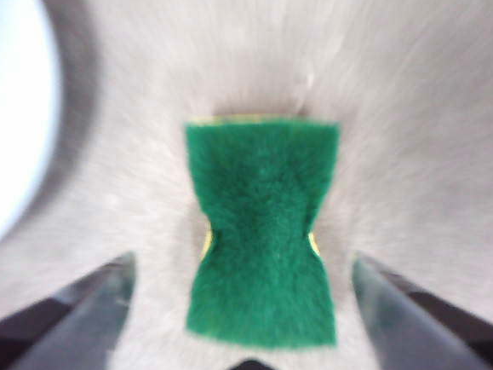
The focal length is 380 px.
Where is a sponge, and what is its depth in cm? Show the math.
Location: (261, 171)
Endpoints: (262, 118), (262, 347)
Size in pixels = 347 - 118 = 229 px
True size ≈ 9.7 cm
Distance from the camera = focal length × true size / size in pixels = 380 × 9.7 / 229 = 16.1 cm
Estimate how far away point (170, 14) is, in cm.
20.0
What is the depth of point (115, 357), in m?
0.05
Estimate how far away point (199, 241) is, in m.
0.20
